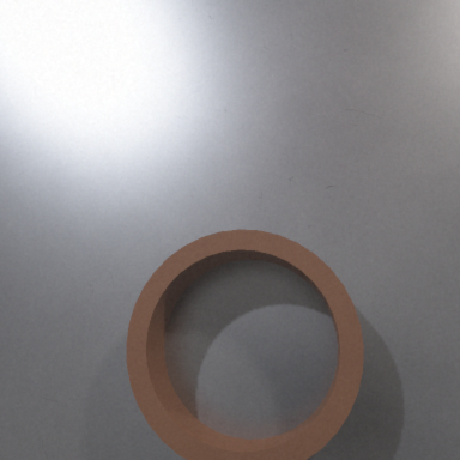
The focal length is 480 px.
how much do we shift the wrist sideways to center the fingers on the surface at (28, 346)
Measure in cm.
9.6 centimeters to the left
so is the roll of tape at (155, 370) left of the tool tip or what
yes
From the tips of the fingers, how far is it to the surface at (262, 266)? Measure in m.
0.127 meters
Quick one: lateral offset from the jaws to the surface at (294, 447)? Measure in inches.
0.9 inches to the right
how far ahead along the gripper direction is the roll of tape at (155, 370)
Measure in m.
0.096 meters
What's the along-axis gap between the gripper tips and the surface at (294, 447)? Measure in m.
0.068 meters
